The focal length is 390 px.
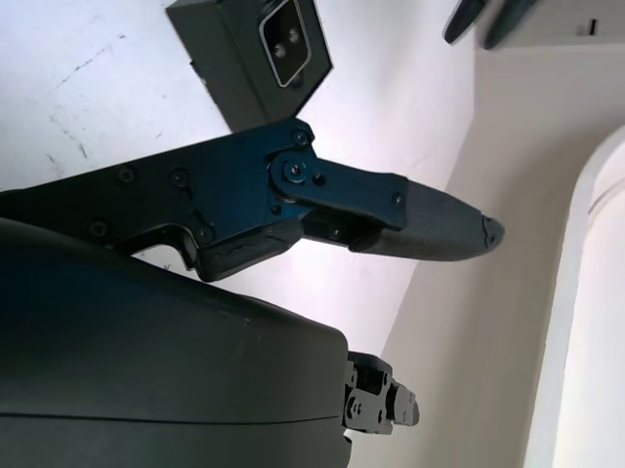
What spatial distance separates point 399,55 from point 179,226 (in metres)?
0.489

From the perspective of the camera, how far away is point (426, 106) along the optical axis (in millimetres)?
620

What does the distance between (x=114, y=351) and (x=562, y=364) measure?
0.661m

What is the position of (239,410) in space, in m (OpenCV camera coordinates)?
(-0.015, 0.032, 0.070)

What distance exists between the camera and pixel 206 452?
2.55 inches

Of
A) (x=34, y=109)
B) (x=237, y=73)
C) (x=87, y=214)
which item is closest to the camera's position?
(x=87, y=214)

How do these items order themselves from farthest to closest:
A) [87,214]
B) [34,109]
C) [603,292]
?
[603,292]
[34,109]
[87,214]

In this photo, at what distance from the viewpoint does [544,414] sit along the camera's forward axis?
53.1 centimetres

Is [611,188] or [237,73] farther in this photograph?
[611,188]

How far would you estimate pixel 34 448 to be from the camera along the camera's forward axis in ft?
0.156

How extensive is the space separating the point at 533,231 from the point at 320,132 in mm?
622

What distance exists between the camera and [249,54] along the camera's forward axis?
0.691 ft

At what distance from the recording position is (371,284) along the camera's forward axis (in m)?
0.582

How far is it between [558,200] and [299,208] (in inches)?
35.18

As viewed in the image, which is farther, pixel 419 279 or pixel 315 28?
pixel 419 279

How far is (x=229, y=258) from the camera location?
0.277 feet

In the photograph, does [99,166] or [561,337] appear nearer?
[99,166]

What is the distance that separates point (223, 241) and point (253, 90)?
0.166 meters

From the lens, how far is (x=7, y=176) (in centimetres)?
16.4

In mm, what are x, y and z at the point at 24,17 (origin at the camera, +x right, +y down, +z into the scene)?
(-121, -89, 156)

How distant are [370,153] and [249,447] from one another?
0.434 meters

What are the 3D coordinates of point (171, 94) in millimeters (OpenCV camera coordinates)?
(-86, -82, 220)

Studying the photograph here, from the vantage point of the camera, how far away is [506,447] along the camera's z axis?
1.969ft
